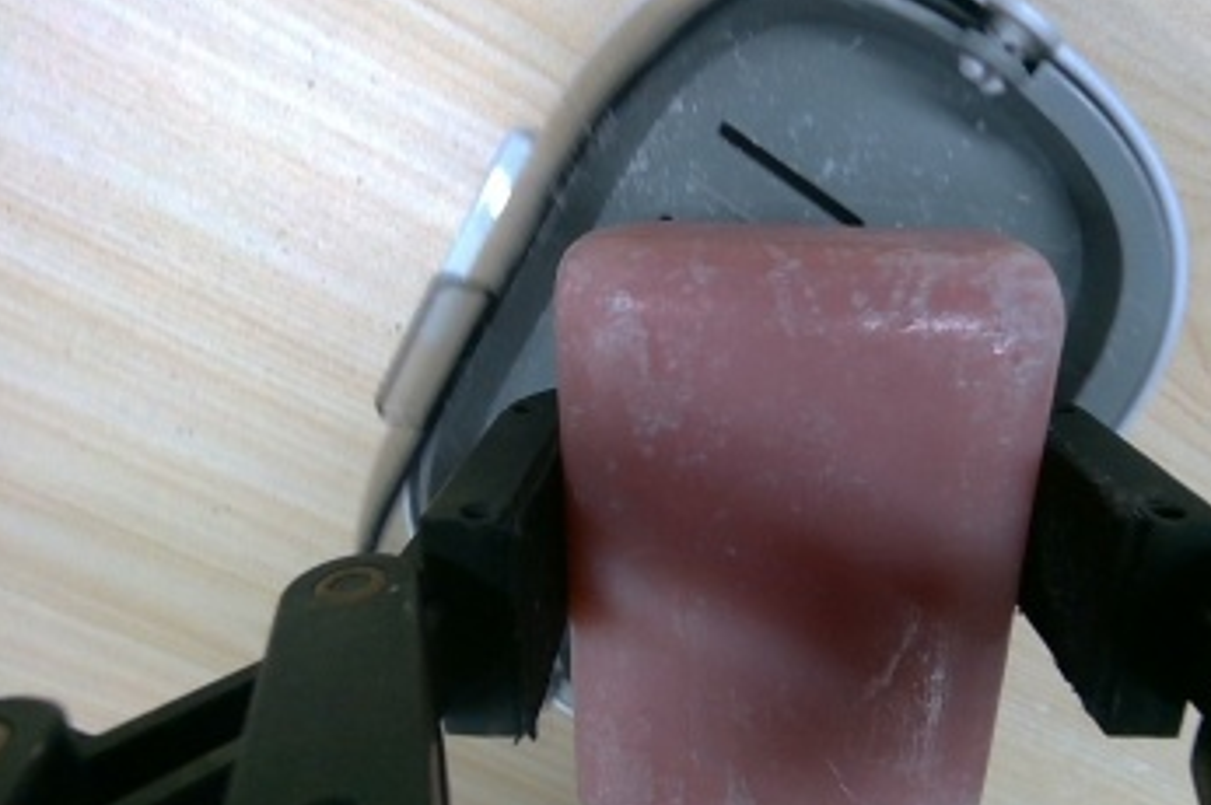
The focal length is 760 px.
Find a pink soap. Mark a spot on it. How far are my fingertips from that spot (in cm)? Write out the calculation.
Where the fingertips would meet: at (779, 453), depth ≈ 11.2 cm
Pink soap: at (806, 369), depth ≈ 7.4 cm
Ahead = object depth - fingertip depth = 7.4 - 11.2 = -3.8 cm
Right of the fingertips ≈ 0.0 cm
Down from the fingertips ≈ -1.1 cm
Distance = √(ahead² + right² + down²) = √((-3.8)² + 0.0² + (-1.1)²) = 4.0 cm
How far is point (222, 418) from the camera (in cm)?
16.7
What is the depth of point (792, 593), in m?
0.081
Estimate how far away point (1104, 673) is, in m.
0.075
